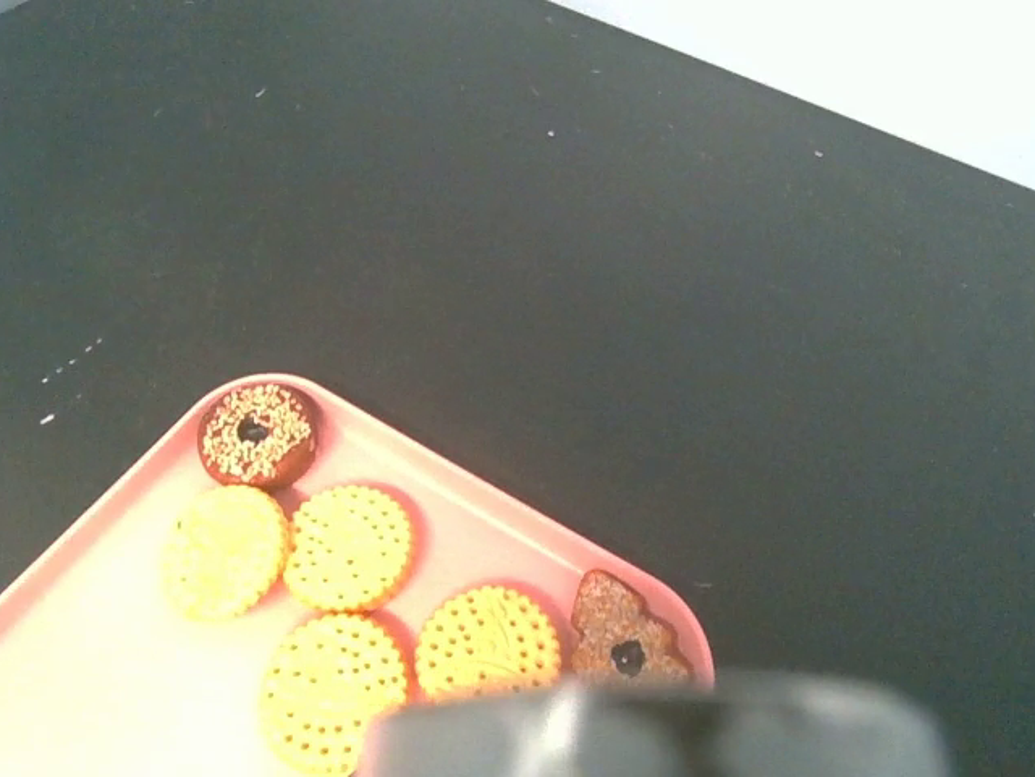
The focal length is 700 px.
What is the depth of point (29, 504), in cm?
26.5
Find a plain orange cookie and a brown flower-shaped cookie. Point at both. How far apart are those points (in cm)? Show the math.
Plain orange cookie: at (337, 667), depth ≈ 22.5 cm
Brown flower-shaped cookie: at (628, 654), depth ≈ 23.3 cm
Offset across the image ≈ 9.5 cm
Depth offset = 23.3 - 22.5 = 0.8 cm
Distance = sqrt(offset across the image^2 + depth offset^2) = sqrt(9.5^2 + 0.8^2) = 9.5 cm
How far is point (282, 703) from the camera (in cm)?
21.9
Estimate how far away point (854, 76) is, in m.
0.435
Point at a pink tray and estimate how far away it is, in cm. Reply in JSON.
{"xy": [80, 687], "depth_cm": 22.8}
